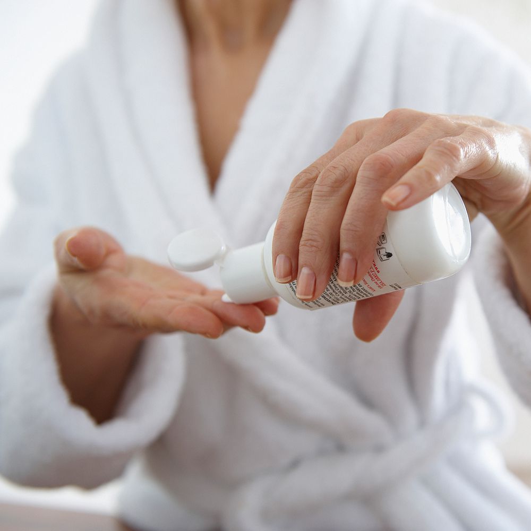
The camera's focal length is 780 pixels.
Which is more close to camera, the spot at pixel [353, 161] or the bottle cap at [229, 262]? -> the spot at pixel [353, 161]
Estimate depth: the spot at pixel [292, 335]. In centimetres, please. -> 55.3 cm
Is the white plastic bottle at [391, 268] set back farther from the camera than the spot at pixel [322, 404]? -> no
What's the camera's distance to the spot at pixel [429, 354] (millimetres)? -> 539 mm
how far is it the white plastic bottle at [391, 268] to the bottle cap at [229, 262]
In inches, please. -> 3.8 in
